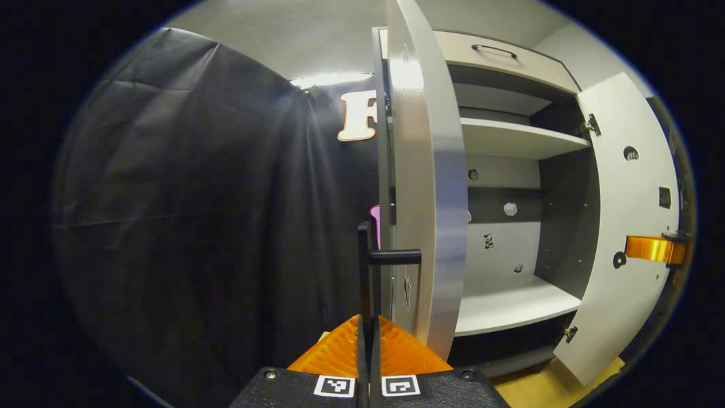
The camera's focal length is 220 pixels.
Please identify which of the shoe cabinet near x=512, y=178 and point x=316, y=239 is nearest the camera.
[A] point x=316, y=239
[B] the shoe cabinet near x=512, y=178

[B] the shoe cabinet near x=512, y=178

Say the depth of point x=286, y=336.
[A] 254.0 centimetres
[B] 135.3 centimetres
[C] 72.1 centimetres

[C] 72.1 centimetres

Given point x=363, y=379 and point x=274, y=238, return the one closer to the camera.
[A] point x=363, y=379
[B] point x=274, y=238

[A] point x=363, y=379

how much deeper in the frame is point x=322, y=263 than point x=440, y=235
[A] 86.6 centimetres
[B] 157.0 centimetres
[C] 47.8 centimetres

[A] 86.6 centimetres

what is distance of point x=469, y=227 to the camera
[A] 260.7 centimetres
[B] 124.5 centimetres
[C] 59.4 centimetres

[C] 59.4 centimetres

